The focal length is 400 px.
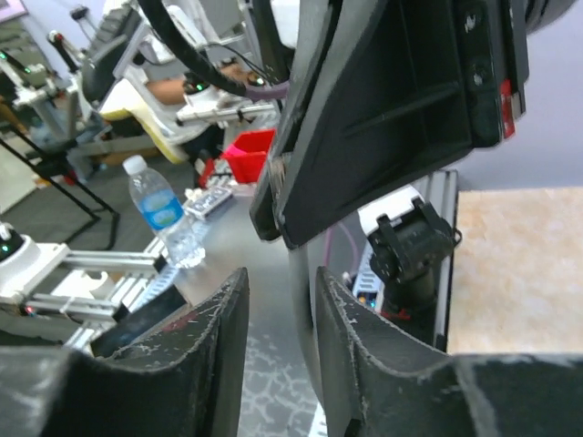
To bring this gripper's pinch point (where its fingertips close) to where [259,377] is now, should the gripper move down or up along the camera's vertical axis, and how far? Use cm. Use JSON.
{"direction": "down", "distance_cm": 18.2}

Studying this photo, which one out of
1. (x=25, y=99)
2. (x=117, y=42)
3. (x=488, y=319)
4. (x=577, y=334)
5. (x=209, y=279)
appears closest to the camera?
(x=577, y=334)

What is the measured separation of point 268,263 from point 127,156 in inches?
129.77

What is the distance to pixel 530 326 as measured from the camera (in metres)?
0.45

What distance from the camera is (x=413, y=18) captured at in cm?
12.4

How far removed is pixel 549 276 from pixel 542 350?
0.12m

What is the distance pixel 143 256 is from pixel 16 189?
3622 millimetres

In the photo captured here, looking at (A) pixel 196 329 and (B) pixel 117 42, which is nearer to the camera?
(A) pixel 196 329

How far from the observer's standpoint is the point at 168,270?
2.447 feet

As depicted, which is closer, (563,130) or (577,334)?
(577,334)

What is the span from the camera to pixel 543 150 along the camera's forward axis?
0.65 meters

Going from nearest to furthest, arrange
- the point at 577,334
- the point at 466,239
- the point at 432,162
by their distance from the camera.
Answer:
the point at 432,162
the point at 577,334
the point at 466,239

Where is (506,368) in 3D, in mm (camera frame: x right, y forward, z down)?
(18, 33, 13)

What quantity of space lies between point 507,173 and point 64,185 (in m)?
3.33

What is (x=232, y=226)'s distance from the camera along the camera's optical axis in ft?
2.63

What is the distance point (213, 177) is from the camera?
0.98 m

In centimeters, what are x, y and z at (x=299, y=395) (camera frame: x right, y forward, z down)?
(0.9, 46.8, 21.2)

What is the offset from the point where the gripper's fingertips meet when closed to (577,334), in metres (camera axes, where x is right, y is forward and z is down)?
(0.319, 0.280, 0.107)

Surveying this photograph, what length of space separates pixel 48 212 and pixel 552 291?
11.793 ft

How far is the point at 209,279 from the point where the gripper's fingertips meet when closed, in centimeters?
56.7

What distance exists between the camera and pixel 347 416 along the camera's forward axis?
6.4 centimetres

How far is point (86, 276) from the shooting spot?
814mm

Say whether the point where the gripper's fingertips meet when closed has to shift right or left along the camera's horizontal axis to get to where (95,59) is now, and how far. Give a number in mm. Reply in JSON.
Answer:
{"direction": "left", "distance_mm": 263}

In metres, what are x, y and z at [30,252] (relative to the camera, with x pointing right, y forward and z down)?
(-0.544, 0.815, 0.071)

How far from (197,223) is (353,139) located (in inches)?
30.22

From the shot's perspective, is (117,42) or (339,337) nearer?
(339,337)

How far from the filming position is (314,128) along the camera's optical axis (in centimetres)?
11.0
